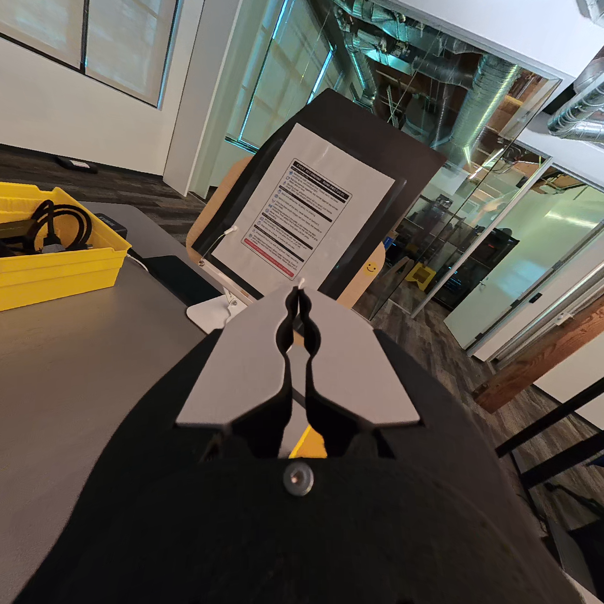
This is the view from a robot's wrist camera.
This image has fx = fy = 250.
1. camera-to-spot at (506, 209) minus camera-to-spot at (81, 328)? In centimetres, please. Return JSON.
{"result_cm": 268.4}
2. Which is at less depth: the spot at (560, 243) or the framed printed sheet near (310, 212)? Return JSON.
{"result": "framed printed sheet near (310, 212)"}
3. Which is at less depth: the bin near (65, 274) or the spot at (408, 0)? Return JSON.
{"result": "bin near (65, 274)"}
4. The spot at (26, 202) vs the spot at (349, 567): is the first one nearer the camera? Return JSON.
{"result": false}
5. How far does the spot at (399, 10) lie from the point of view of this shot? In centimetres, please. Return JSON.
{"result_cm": 213.5}
